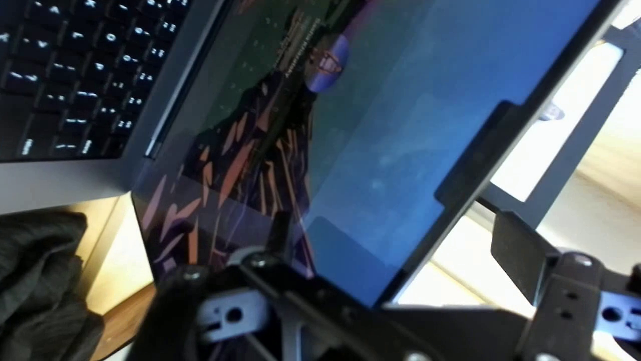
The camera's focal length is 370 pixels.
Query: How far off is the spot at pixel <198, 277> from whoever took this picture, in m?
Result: 0.10
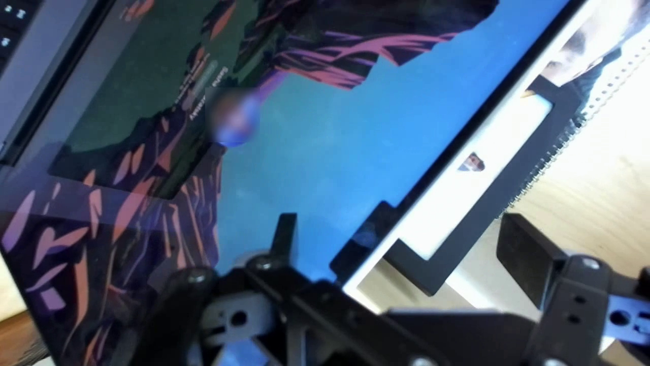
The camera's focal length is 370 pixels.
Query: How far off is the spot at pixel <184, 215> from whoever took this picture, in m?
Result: 0.19
